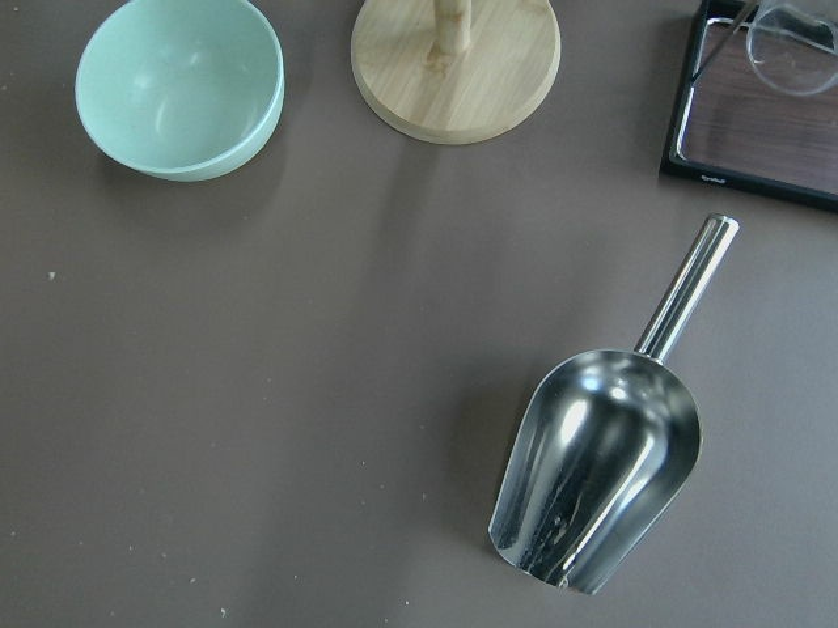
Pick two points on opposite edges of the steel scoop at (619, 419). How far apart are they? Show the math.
Real span ≈ 23.5 cm
Edges: (529, 574), (735, 221)
Span in the image = √((735 − 529)² + (574 − 221)²) = 409 px
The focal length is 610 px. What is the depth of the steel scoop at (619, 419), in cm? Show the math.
Distance = focal length × real span ÷ span in the image = 610 × 23.5 ÷ 409 = 35.0 cm
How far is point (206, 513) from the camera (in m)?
0.382
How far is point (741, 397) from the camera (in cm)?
37.8
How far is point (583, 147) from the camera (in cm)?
41.9
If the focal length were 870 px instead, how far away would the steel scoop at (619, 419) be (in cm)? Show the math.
Distance = focal length × real span ÷ span in the image = 870 × 23.5 ÷ 409 = 50.0 cm
